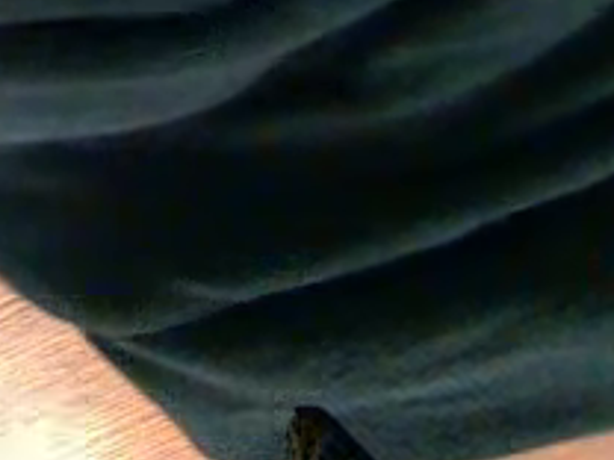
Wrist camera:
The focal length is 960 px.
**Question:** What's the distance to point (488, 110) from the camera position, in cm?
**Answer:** 11.2

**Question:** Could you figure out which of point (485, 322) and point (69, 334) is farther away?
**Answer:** point (69, 334)

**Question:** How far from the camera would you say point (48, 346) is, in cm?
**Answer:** 16.4

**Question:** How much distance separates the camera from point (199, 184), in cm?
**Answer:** 11.3

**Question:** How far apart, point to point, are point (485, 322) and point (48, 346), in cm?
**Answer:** 7.8

